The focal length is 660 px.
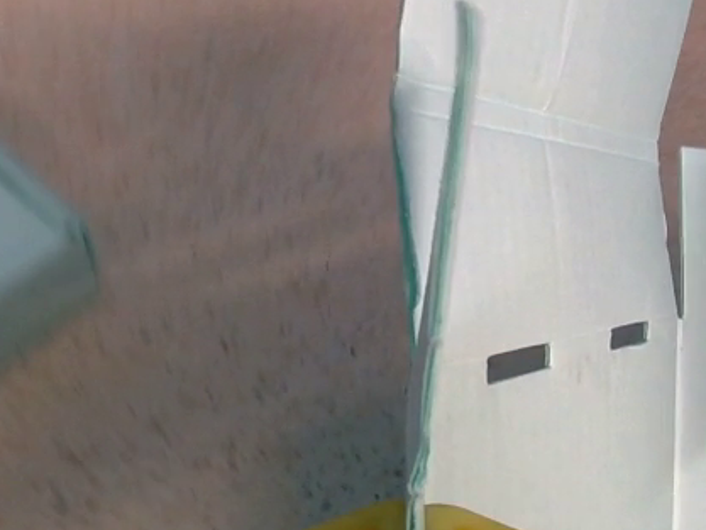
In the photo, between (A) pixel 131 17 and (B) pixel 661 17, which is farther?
(A) pixel 131 17

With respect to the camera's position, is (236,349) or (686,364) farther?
(236,349)

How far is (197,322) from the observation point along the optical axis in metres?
0.253

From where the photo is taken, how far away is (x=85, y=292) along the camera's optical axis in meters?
0.244

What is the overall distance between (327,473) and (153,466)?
0.060 m

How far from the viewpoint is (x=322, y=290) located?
10.66 inches

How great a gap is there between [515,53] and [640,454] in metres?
0.097

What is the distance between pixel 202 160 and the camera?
0.289 metres

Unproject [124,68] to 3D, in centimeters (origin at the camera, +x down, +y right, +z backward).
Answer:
(-8.6, -10.0, -30.3)

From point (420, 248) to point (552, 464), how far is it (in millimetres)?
58

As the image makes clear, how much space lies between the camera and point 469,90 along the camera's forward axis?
10.8 centimetres

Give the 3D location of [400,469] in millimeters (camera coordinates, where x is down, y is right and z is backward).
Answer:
(75, 17, -238)

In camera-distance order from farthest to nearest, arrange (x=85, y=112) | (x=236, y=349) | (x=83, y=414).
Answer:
(x=85, y=112), (x=236, y=349), (x=83, y=414)

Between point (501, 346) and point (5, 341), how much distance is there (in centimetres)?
17.6

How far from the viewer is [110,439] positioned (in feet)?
0.746

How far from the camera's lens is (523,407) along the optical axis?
119 mm

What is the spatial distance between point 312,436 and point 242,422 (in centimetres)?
2.5

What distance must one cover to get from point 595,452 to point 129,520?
6.06 inches

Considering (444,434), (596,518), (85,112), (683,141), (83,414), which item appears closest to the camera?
(444,434)

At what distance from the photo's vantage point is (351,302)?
271mm

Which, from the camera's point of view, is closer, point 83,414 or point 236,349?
point 83,414

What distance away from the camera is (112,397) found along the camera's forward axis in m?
0.234

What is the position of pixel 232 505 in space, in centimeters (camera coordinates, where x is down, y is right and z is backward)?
(8.2, -4.1, -22.4)
